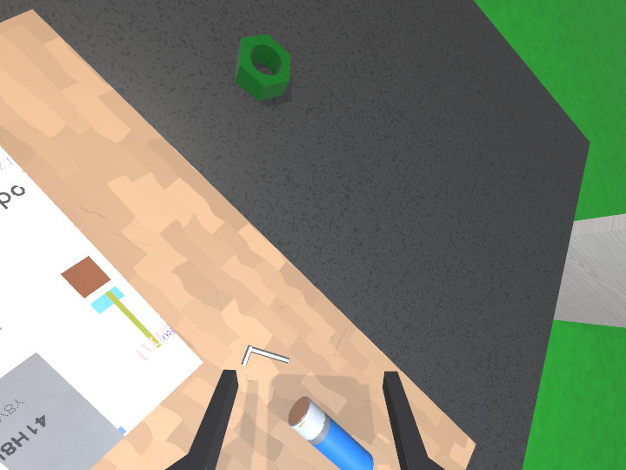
What's the distance to the nut near (268, 57) from the camera position? Use m.
0.234 meters

dist the nut near (268, 57) to the battery near (328, 436)? Use m.
0.285 meters

What's the camera's distance to the surface at (479, 10)? Use m.
0.382 meters

In three-dimensional space, how far apart are the hex key near (263, 353) and the surface at (479, 10)? Use m.
0.487 meters

Next, the distance between the surface at (154, 245) and the surface at (48, 349). Use m.
0.076 meters

